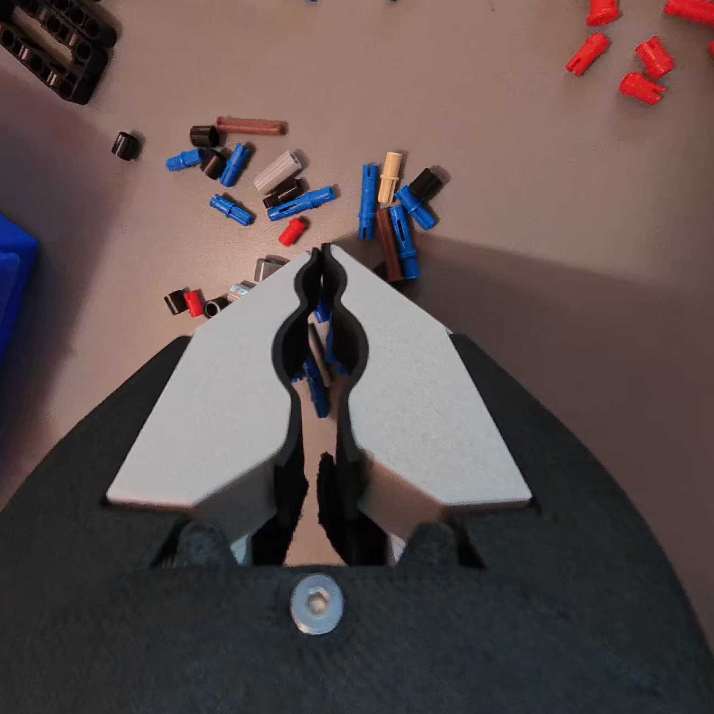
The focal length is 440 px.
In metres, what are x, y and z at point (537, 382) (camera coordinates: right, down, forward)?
(0.057, 0.006, 0.151)

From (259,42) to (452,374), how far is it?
0.129 m

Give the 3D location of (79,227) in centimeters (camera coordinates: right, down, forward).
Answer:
(-11.7, -5.5, 16.9)

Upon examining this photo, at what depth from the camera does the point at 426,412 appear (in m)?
0.081

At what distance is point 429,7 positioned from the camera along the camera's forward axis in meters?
0.121

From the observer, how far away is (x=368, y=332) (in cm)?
9.7

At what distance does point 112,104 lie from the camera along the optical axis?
0.150 metres

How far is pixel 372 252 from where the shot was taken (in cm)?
14.8

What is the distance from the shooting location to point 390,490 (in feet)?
0.234

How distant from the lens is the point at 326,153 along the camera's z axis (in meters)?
0.141

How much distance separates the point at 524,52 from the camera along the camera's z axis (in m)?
0.121

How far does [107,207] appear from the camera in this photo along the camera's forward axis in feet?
0.537

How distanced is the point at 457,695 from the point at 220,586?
0.087ft

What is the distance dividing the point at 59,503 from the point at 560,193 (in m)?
0.142

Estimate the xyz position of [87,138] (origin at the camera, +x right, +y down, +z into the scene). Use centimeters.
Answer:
(-10.8, -8.8, 15.6)

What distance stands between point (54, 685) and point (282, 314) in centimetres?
7.0
